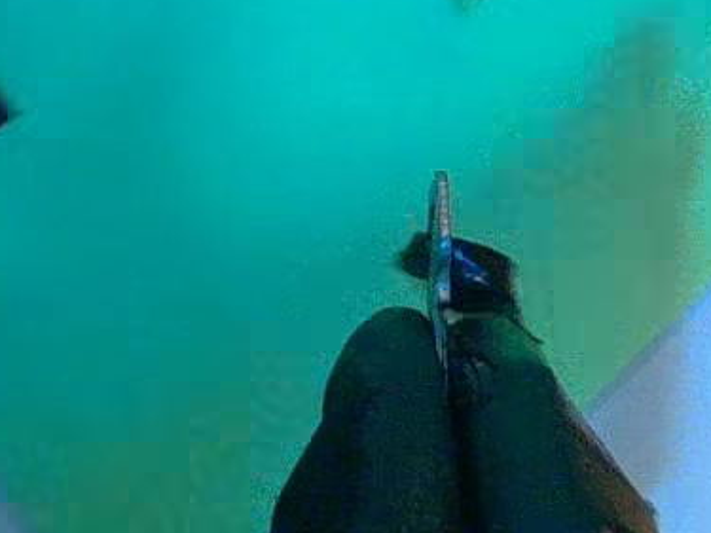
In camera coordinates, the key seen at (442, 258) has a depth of 10.4cm.
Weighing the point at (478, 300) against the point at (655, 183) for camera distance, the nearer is the point at (478, 300).
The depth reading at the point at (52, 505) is 21.3cm.
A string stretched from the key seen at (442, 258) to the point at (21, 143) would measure 11.5cm.
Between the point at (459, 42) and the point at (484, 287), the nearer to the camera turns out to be the point at (484, 287).
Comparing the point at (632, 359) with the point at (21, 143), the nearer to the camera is the point at (21, 143).
